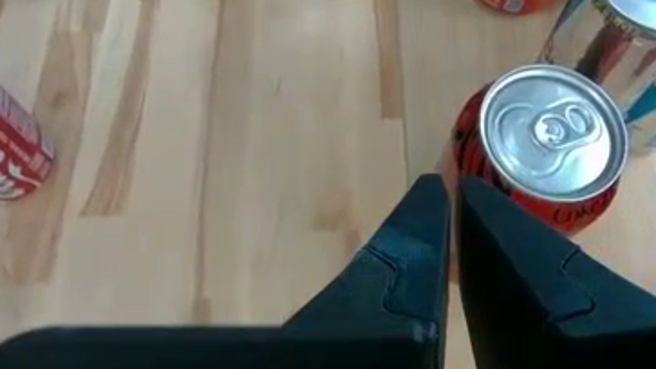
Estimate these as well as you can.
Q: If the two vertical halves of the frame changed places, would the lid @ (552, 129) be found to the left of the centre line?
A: Yes
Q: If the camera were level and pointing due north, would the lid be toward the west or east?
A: East
